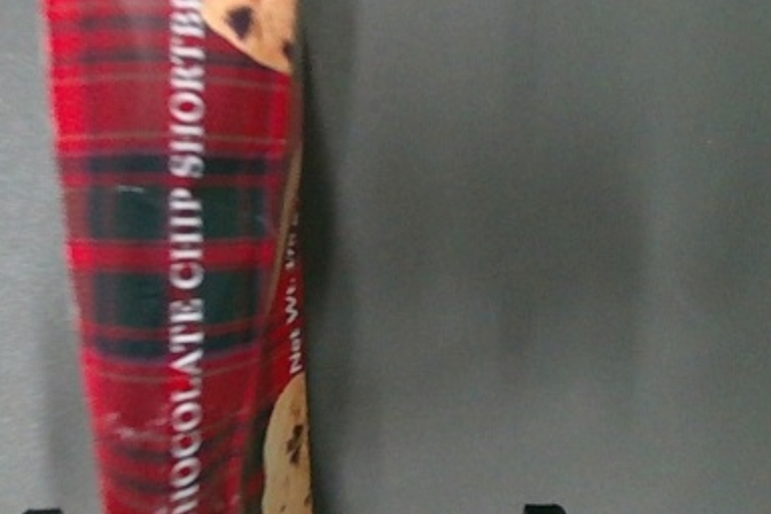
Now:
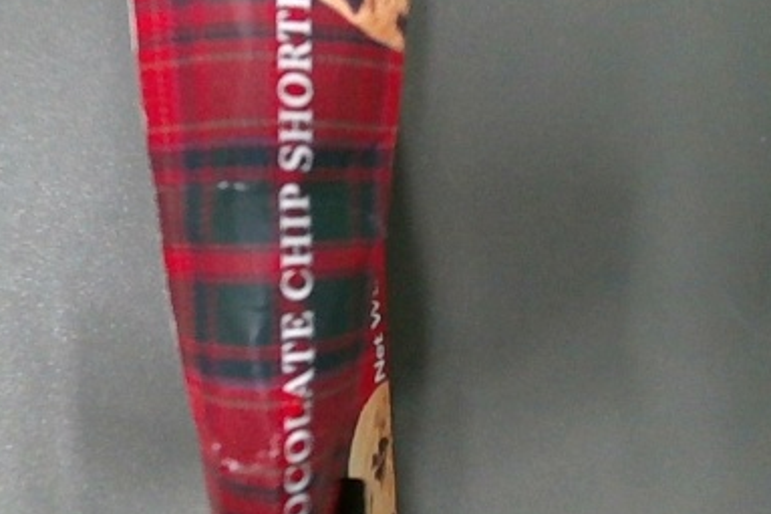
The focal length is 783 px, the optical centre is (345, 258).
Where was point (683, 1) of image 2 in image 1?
[636, 12]
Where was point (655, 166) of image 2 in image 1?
[609, 165]
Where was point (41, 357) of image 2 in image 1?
[37, 337]
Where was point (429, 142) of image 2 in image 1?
[399, 141]
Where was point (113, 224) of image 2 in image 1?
hidden
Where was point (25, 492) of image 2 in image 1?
[22, 462]
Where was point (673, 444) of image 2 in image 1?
[625, 424]
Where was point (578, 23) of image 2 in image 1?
[538, 32]
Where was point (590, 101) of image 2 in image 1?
[549, 105]
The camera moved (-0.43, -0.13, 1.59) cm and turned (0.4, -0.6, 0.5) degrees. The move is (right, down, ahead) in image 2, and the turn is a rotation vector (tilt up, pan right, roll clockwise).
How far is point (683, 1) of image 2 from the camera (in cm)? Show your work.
Same point in image 1: (636, 12)
Lens distortion: small
Corrected for the turn = (636, 12) rotated by (-0.4, 0.6, -0.5) degrees = (643, 14)
Disparity in x = 643 - 683 = -40 px
Pixels from centre = 643 - 345 = 298 px
Depth = (focal length × move right - pixels from centre × move ahead) / disparity = (783 × (-0.43) - 298 × 1.59) / (-40) = (-336.69 - 473.82) / (-40) = -810.51 / (-40) = 20.3 cm
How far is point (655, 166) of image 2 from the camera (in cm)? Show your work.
Same point in image 1: (609, 165)
Lens distortion: small
Corrected for the turn = (609, 165) rotated by (-0.4, 0.6, -0.5) degrees = (617, 168)
Disparity in x = 617 - 655 = -38 px
Pixels from centre = 617 - 345 = 272 px
Depth = (focal length × move right - pixels from centre × move ahead) / disparity = (783 × (-0.43) - 272 × 1.59) / (-38) = (-336.69 - 432.48) / (-38) = -769.17 / (-38) = 20.2 cm
